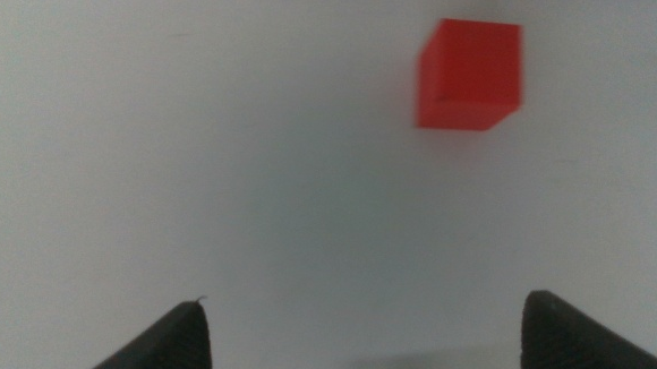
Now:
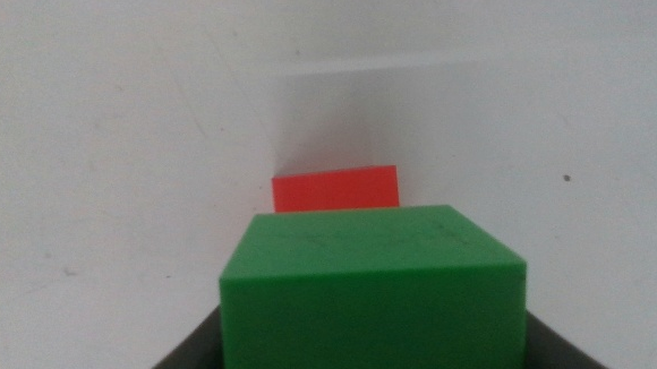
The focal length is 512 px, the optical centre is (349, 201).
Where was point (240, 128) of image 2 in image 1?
[473, 303]
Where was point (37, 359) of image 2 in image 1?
out of view
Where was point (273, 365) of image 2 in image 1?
moved
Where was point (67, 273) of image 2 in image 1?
out of view
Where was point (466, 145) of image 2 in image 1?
[635, 314]
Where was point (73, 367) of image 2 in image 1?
out of view
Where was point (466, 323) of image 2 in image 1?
moved
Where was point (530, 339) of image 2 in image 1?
on the gripper
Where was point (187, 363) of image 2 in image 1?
on the gripper
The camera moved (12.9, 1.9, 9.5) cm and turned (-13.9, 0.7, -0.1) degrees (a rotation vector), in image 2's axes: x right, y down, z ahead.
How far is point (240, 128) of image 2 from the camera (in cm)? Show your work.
In image 1: (473, 303)
Lens distortion: small
Corrected for the turn = (473, 303) rotated by (13.9, -0.7, 0.1) degrees = (464, 178)
Shift in x = 464 - 240 = 224 px
Pixels from centre = 464 - 349 = 115 px
Depth = (focal length * move right - pixels from centre * move ahead) / shift = (512 * 12.9 - 115 * 9.5) / 224 = (6604.8 - 1092.5) / 224 = 5512.3 / 224 = 24.6 cm
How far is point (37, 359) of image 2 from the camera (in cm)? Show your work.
In image 1: out of view, so can't triangulate
Estimated depth ~ 23.8 cm
